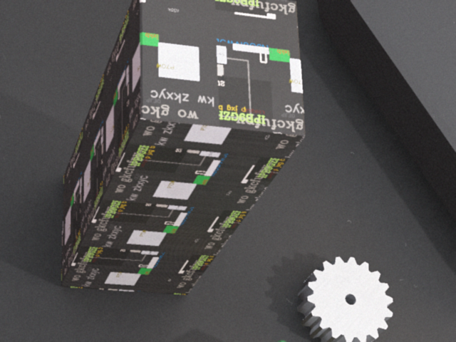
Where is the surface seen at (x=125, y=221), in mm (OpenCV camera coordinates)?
(-50, 25, 595)

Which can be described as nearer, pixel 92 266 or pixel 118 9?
pixel 92 266

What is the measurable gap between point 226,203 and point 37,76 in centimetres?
19.6

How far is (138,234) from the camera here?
1.998 ft

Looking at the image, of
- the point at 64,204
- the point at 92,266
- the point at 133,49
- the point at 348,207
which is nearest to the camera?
the point at 133,49

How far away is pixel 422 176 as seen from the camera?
0.771m

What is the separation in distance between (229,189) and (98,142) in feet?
0.240

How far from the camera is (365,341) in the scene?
69.0 cm

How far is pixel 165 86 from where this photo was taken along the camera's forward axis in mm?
509

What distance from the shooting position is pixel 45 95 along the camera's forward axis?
0.721m

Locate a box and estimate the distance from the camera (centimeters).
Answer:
(180, 141), 52.0 centimeters

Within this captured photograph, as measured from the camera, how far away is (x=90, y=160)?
24.13 inches

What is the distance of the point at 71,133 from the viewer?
71.5 cm

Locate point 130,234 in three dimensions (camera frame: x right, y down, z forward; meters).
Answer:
(-0.048, 0.031, 0.609)

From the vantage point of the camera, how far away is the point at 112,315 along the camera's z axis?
0.674 metres

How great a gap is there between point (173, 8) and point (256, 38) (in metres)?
0.038

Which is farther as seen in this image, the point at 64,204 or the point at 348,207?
the point at 348,207

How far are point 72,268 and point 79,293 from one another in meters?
0.031
